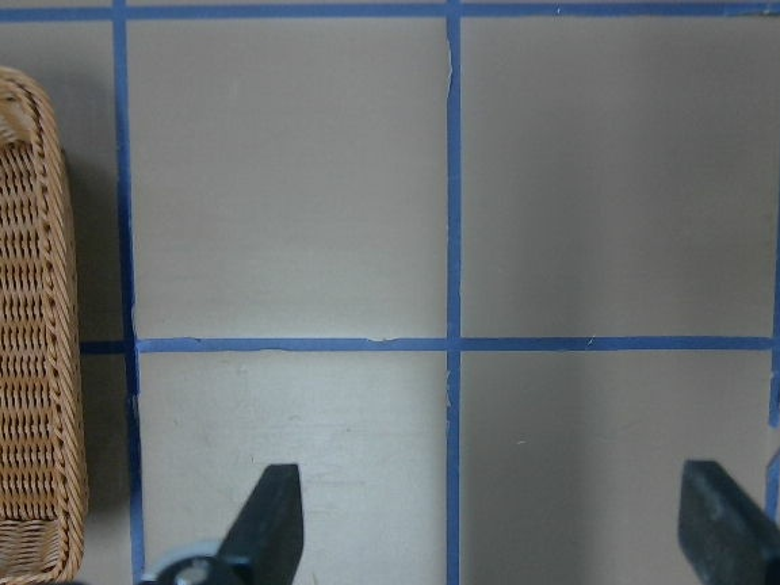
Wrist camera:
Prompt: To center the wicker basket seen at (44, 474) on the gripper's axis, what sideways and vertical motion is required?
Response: Left: 0.313 m; down: 0.135 m.

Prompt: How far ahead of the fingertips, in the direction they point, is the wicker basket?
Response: About 0.278 m.

